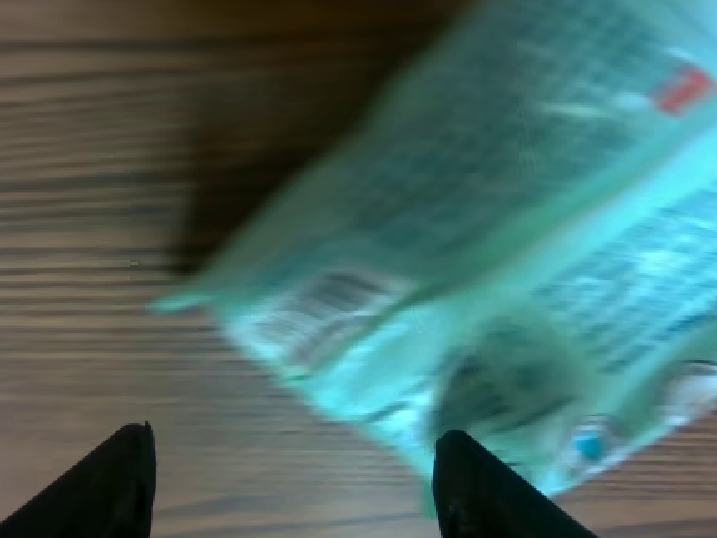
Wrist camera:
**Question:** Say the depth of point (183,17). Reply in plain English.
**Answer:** Seen from the camera, point (183,17) lies at a depth of 8.3 centimetres.

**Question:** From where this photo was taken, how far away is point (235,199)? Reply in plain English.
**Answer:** Seen from the camera, point (235,199) lies at a depth of 9.8 centimetres.

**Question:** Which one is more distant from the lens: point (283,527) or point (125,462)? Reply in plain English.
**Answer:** In terms of distance to the camera, between point (283,527) and point (125,462) the larger belongs to point (283,527).

